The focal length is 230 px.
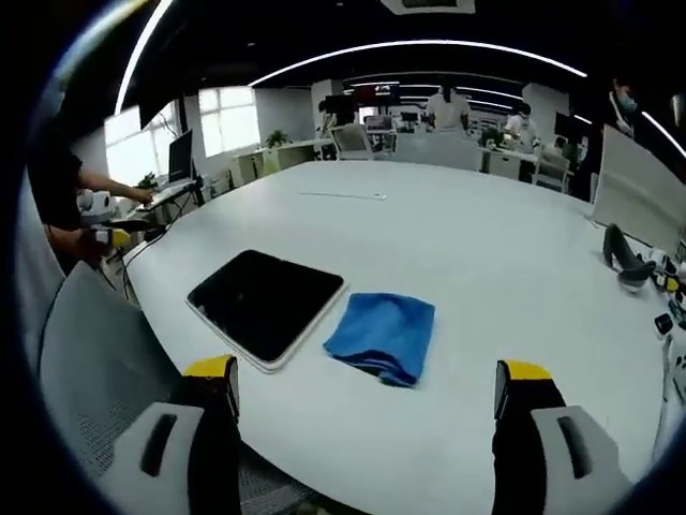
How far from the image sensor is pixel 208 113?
11.115ft

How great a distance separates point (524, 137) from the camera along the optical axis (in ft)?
8.39

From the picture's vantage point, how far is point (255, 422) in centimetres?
14.9

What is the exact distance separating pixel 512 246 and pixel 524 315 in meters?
0.20

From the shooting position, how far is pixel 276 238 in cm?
44.6

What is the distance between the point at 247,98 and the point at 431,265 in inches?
239.17

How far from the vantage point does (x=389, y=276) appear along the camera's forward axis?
31.6 cm

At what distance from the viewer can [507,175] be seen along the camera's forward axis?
211.1 cm

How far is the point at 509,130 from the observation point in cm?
266.4

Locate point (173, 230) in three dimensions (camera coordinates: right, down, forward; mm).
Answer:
(-645, -111, 604)

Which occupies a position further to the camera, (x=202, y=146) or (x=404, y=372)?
(x=202, y=146)

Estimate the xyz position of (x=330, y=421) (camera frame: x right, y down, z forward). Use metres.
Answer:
(-0.020, 0.134, 0.154)

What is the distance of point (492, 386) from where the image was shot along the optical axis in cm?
15.9

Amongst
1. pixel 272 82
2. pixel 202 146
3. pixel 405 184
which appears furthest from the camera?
pixel 272 82

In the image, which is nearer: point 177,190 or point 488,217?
point 488,217

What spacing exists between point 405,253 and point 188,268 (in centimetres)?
43.0

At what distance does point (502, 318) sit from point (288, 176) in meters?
1.05
